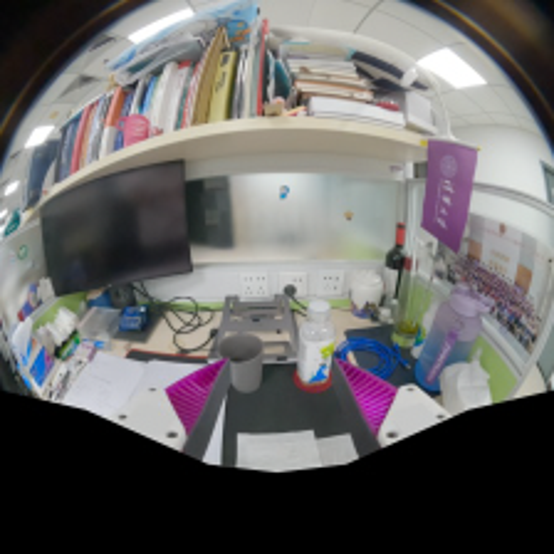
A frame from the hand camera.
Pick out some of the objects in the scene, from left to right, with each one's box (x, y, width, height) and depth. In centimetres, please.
1. white paper sheet: [134, 361, 71, 35], 40.3 cm
2. white paper sheet: [203, 398, 25, 67], 24.7 cm
3. gray cup: [220, 334, 45, 59], 41.7 cm
4. white paper sheet: [237, 430, 85, 42], 26.1 cm
5. red coaster: [294, 371, 37, 22], 40.1 cm
6. white plastic bottle: [297, 299, 39, 84], 33.8 cm
7. blue cable coil: [334, 339, 74, 42], 43.4 cm
8. dark wine bottle: [383, 223, 23, 79], 56.3 cm
9. white plastic bottle: [411, 302, 29, 57], 38.3 cm

